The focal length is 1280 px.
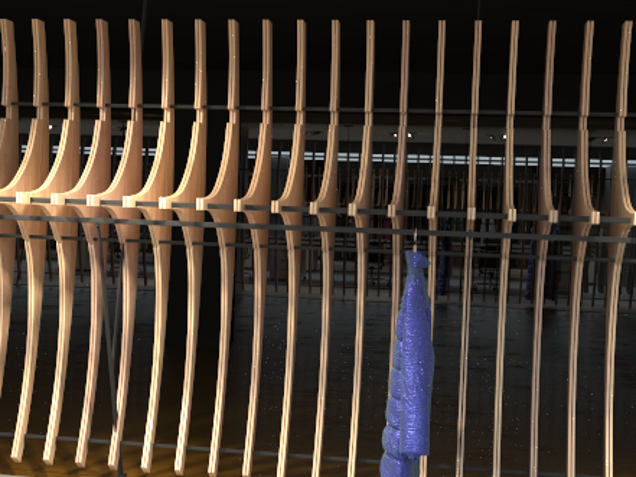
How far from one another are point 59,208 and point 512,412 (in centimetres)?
454

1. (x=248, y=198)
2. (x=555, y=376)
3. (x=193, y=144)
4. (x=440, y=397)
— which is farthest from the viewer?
(x=555, y=376)

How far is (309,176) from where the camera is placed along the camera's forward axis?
13.7 m

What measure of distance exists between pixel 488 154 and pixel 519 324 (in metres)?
1.79

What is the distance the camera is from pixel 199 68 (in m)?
6.88

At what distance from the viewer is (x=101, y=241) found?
642cm

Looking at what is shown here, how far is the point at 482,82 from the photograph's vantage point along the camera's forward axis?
43.0ft

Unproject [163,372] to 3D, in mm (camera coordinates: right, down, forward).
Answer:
(-1380, 1200, 11354)

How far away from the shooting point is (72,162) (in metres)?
7.05

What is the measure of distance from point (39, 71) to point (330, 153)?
1.69 meters

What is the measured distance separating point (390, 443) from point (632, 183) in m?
8.07

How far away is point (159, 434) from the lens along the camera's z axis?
8375mm

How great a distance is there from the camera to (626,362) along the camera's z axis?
44.0 feet

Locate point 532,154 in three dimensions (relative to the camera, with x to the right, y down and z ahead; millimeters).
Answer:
(2193, -859, 13460)

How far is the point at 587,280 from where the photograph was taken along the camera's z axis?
1343 cm

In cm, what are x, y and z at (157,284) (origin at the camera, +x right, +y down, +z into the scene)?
(-87, 25, 693)

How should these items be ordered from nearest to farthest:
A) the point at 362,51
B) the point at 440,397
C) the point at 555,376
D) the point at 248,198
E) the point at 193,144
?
the point at 248,198 → the point at 193,144 → the point at 440,397 → the point at 362,51 → the point at 555,376

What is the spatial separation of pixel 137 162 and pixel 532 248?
23.7ft

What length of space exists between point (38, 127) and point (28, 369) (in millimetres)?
1350

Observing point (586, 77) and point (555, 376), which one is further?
point (555, 376)

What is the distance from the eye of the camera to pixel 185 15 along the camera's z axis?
9408 millimetres

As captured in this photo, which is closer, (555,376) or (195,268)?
(195,268)

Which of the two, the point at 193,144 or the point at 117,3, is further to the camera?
the point at 117,3
